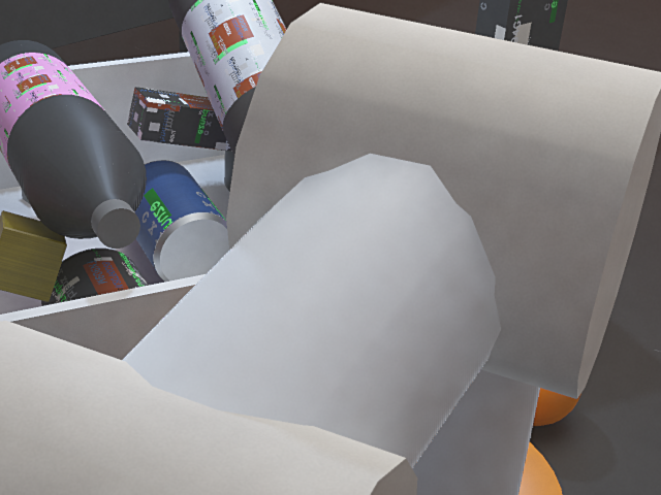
Weighing the can at [179, 223] against the bottle at [60, 144] for camera distance, the nearer is the bottle.
The distance from the bottle at [60, 144] to the cube at [24, 257] is 86 millimeters.
The cube at [24, 257] sits 785 millimeters from the camera.
The real-world distance between the can at [179, 223] and point [603, 351] is approximately 368 millimeters.
Between point [163, 116] and point [303, 474], the one that comes first in depth is point [303, 474].
Measured from the camera, the farther of point [199, 98] and point [165, 41] is point [165, 41].
Between point [603, 351] and point [216, 199], the greater distance from the camera belongs to point [216, 199].
Point [148, 158] appears at a camera distance of 1133 millimeters.
